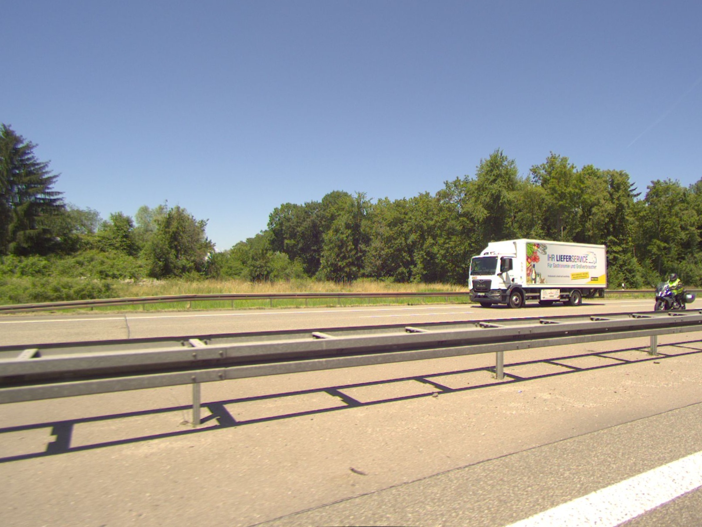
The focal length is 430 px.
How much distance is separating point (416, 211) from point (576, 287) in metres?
40.3

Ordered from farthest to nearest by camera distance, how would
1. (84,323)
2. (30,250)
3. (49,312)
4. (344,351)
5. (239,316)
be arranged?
(30,250) → (49,312) → (239,316) → (84,323) → (344,351)

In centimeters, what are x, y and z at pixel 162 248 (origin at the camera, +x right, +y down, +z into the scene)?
(-2247, -175, 5311)

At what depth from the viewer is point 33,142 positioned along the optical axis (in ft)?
160

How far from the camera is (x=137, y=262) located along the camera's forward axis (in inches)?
2020

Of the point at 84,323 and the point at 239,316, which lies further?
the point at 239,316

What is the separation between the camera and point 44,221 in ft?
159

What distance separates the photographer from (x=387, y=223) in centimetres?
7534

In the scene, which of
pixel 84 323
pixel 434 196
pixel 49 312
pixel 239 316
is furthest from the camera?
pixel 434 196

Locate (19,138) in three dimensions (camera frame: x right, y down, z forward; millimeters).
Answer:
(-35196, -12762, 48160)

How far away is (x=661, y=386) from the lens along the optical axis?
5.43 meters

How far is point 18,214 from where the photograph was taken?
1851 inches

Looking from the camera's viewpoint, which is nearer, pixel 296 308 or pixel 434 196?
pixel 296 308

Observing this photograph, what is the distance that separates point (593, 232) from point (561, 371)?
6815 cm

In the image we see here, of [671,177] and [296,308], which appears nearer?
[296,308]

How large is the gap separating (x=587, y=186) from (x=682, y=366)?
66.4 m

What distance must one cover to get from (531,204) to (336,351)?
68105mm

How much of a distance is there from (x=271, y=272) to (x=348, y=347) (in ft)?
209

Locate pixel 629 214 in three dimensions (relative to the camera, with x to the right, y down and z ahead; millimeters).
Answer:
(44492, -7563, 66654)

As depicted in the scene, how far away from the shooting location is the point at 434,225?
250ft

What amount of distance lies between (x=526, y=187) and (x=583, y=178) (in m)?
10.7

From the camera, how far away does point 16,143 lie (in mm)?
48334

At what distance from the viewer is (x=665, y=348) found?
312 inches
